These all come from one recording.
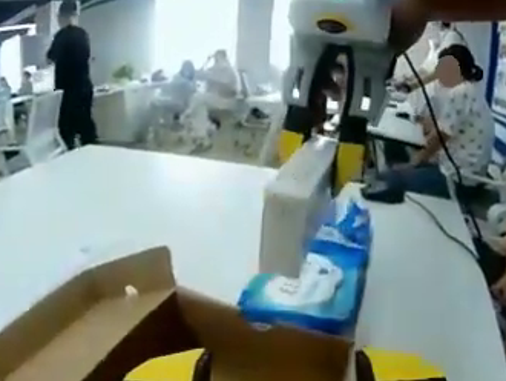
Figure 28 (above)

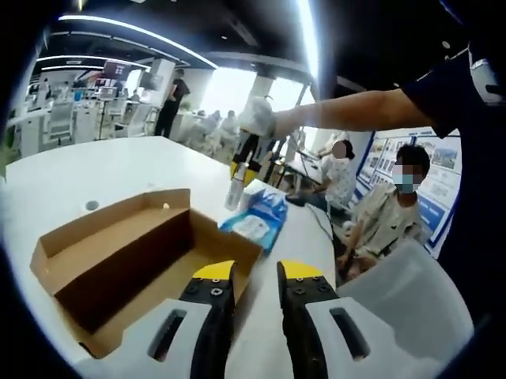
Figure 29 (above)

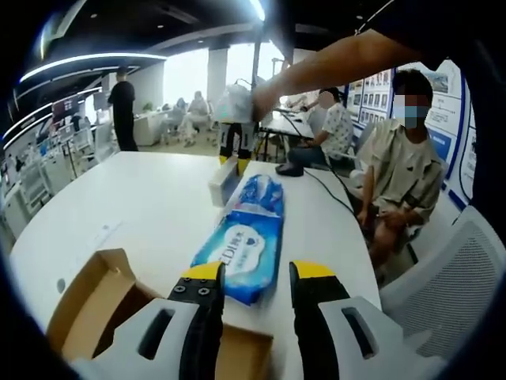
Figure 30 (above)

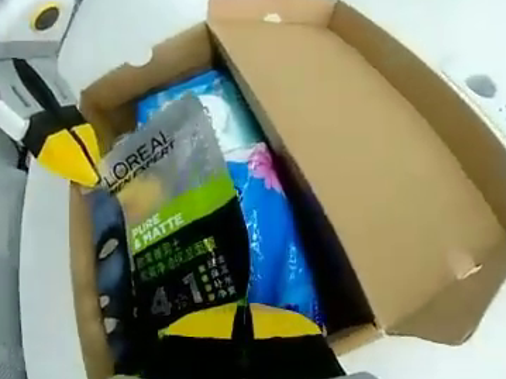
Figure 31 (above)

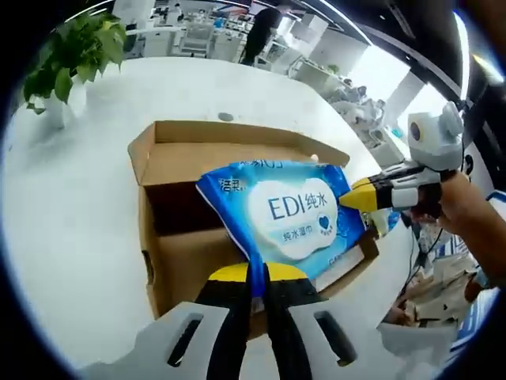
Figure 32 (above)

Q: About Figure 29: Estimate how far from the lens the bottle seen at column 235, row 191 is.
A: roughly 398 millimeters
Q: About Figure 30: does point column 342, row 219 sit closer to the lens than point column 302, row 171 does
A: yes
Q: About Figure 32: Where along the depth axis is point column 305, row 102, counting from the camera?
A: roughly 683 millimeters
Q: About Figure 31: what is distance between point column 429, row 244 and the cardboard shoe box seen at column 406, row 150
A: roughly 77 millimeters
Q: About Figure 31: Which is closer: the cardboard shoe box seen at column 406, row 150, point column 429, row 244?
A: point column 429, row 244
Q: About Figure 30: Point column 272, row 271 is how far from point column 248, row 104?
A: roughly 282 millimeters
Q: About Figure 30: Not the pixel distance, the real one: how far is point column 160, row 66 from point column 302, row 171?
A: roughly 5606 millimeters
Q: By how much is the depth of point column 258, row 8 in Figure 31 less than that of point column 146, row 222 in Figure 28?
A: 285 millimeters
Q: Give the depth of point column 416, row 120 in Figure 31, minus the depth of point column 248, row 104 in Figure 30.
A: -55 millimeters
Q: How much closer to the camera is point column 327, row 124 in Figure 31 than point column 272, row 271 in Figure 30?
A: 35 millimeters
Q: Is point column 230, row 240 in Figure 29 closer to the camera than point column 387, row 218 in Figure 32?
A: yes
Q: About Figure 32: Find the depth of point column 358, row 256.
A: roughly 212 millimeters
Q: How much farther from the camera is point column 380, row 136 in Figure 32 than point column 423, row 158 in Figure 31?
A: 2315 millimeters
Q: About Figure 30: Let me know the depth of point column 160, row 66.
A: roughly 3393 millimeters
